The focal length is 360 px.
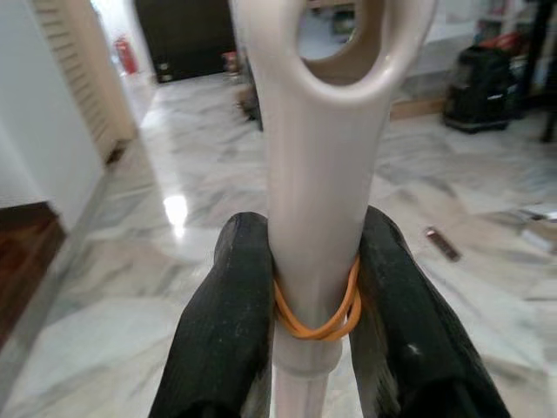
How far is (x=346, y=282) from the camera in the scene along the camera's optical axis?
0.257 ft

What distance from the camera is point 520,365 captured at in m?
0.841

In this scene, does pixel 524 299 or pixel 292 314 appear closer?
pixel 292 314

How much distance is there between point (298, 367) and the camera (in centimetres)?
10.0

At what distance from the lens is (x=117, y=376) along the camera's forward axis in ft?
3.016

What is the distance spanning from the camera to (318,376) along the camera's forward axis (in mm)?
108

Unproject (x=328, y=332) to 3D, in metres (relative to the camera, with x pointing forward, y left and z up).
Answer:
(0.077, -0.010, -0.027)

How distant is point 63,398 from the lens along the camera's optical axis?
88.8 centimetres

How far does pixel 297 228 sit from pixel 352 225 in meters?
0.011

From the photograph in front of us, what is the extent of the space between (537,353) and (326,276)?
1043mm

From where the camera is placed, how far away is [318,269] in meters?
0.073

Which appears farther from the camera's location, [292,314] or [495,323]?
[495,323]

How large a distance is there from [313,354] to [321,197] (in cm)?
5.2

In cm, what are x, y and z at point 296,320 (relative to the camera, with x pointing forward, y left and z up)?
(7.9, -0.3, -2.5)

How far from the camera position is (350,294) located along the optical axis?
7.5cm

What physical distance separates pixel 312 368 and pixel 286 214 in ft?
0.185

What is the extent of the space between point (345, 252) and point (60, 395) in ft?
3.620

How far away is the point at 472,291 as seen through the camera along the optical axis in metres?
0.999

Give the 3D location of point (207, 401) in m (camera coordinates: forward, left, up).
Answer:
(0.073, 0.015, -0.040)
